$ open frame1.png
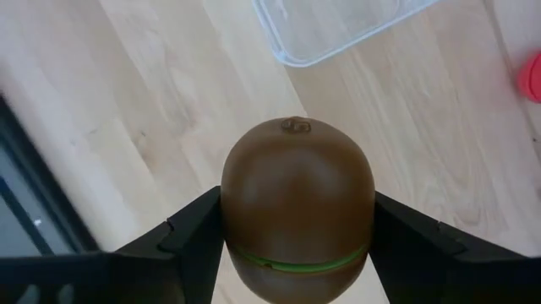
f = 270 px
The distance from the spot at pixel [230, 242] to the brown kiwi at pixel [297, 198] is 0.029 m.
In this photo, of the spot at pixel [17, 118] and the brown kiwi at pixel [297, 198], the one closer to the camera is the brown kiwi at pixel [297, 198].
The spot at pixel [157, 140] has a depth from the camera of 0.305 m.
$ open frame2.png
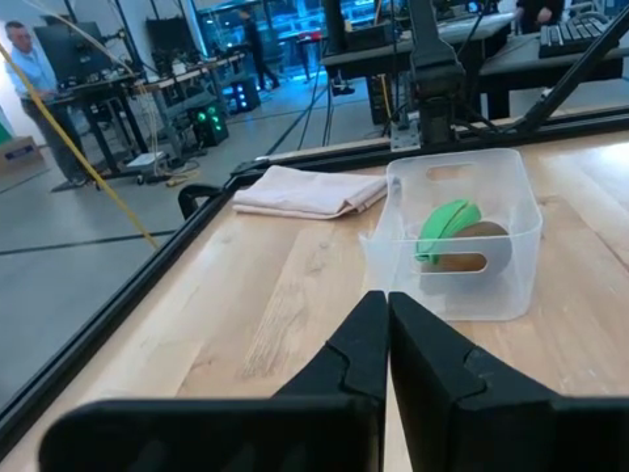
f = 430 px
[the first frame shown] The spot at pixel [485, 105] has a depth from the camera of 0.264 m.
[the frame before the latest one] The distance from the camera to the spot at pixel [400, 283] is 0.080 m.
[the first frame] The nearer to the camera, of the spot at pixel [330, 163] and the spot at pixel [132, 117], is the spot at pixel [330, 163].
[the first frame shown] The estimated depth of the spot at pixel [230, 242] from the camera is 0.089 m.
